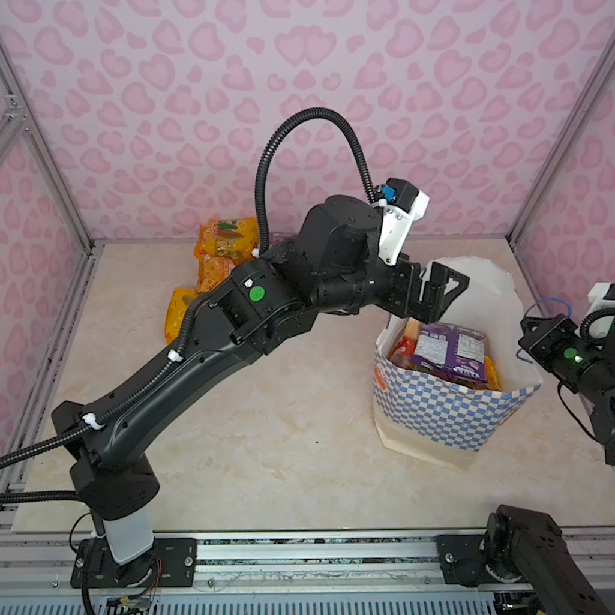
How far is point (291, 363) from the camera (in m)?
0.992
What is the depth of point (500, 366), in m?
0.853
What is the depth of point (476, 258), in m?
0.831
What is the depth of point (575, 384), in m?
0.548
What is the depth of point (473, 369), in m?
0.829
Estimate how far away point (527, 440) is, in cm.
88.8
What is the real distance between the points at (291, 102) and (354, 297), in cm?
63.7
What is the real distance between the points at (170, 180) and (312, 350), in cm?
54.4
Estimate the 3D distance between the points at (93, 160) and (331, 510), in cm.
91.4
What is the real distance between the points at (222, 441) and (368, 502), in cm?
29.4
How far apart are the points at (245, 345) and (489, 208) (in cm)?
102.1
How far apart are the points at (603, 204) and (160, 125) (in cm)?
97.7
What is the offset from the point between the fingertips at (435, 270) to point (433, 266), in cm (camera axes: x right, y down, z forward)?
-3.4, -0.3, -8.8
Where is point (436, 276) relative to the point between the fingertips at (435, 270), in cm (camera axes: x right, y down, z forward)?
-3.1, 0.7, -9.1
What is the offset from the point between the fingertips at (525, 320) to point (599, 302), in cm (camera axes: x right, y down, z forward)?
4.4, -3.3, -9.7
